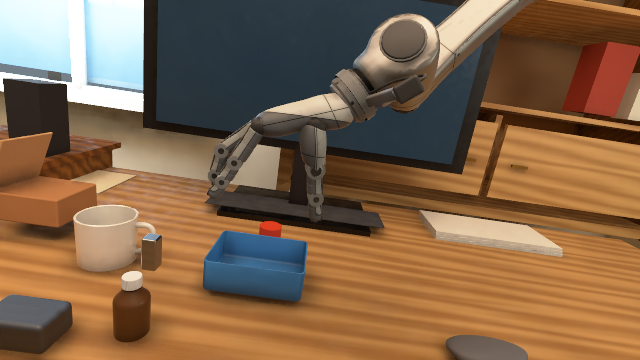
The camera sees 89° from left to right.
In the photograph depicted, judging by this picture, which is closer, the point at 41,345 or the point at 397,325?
the point at 41,345

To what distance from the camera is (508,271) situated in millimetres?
862

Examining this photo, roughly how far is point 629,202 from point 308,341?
1452 millimetres

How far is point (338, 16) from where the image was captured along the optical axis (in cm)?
85.7

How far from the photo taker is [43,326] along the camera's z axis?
0.42 meters

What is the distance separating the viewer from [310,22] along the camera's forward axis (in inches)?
33.89

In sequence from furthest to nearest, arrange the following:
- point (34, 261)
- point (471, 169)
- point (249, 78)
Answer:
point (471, 169) → point (249, 78) → point (34, 261)

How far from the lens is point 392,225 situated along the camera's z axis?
1.05 m

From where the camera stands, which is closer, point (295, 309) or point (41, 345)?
point (41, 345)

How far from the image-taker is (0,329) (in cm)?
41.2

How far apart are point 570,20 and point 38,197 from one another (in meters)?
1.81

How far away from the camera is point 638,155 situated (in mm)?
1229

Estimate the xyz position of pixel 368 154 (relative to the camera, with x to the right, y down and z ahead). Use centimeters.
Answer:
(14.5, -7.6, 97.9)

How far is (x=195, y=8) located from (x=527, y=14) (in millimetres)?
1258

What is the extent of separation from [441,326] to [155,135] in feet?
6.14

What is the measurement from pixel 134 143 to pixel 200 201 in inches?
48.49

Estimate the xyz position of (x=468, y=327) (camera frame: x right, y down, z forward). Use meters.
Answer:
(0.278, 0.276, 0.613)

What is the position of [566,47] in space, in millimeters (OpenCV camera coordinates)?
(1270, -682, 1688)

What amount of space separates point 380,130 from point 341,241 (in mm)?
332

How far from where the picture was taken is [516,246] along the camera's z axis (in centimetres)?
100.7

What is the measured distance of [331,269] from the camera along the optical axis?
0.74 meters

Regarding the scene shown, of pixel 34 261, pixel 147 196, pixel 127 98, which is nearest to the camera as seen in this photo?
pixel 34 261

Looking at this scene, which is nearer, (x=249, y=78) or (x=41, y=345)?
(x=41, y=345)
